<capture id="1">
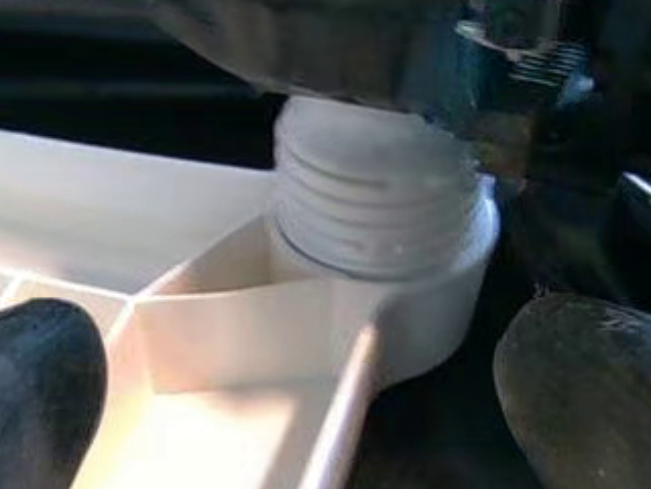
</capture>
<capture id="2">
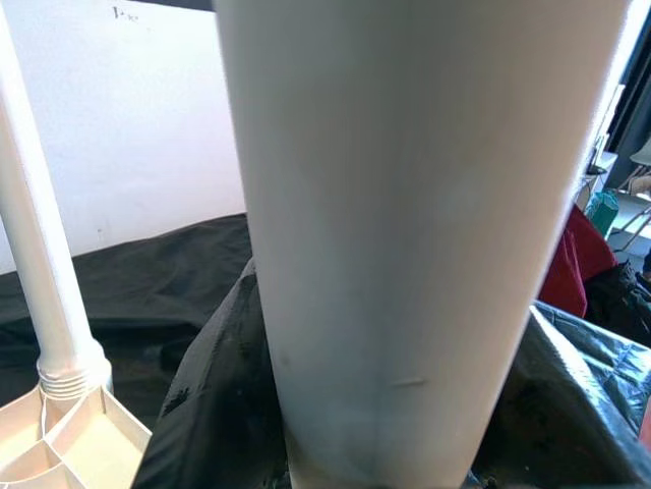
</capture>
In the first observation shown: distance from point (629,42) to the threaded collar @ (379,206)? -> Approximately 0.059 m.
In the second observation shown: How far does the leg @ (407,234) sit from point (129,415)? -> Close to 0.357 m.
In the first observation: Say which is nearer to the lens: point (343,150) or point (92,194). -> I'd say point (343,150).
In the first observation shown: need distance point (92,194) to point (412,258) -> It's about 0.087 m.
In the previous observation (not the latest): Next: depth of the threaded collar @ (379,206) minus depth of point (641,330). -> Close to 0.086 m.
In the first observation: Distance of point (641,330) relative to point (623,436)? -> approx 0.010 m
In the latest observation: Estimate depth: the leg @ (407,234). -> The camera is 0.054 m from the leg @ (407,234).
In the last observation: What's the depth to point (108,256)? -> That's 0.604 m.
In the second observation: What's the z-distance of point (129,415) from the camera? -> That's 0.333 m.
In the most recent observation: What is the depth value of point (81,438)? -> Somewhere near 0.327 m.
